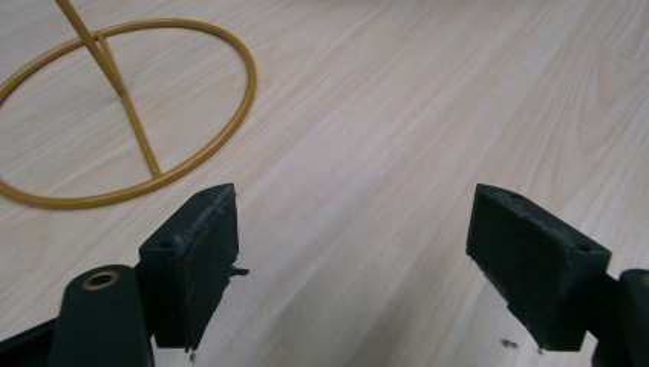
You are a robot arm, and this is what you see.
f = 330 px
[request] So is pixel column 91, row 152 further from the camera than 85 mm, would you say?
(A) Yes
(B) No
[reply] (A)
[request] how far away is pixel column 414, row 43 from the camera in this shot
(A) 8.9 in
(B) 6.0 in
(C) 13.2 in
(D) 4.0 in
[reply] (A)
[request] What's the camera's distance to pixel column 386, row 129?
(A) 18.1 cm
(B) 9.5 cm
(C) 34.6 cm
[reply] (A)
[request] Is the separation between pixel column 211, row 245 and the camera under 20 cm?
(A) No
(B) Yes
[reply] (B)
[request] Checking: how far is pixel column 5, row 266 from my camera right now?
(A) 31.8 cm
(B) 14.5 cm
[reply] (B)
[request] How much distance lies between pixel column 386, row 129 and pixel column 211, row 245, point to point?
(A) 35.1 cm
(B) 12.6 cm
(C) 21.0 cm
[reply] (B)
